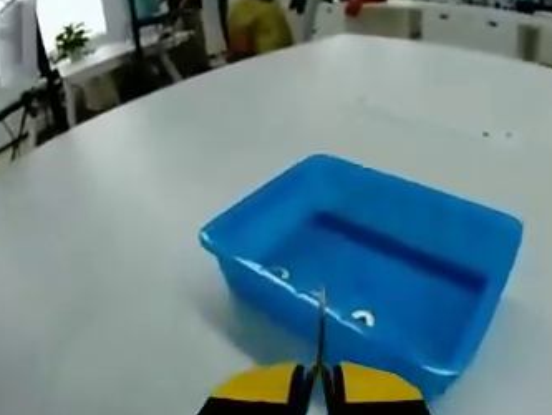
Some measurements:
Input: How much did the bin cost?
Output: The photo can't tell me that.
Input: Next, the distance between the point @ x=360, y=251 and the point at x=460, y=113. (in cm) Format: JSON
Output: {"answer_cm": 31.8}
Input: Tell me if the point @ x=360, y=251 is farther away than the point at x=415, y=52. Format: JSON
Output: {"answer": false}
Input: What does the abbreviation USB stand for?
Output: Universal Serial Bus.
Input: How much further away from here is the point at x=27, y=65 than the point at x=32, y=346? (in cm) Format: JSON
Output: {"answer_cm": 39.7}
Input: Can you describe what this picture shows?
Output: A yellow and black gripper with thin pointed tips reaches toward a blue plastic bin on a large white table, with a cluttered room behind it.
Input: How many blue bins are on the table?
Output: There is one blue bin on the table.
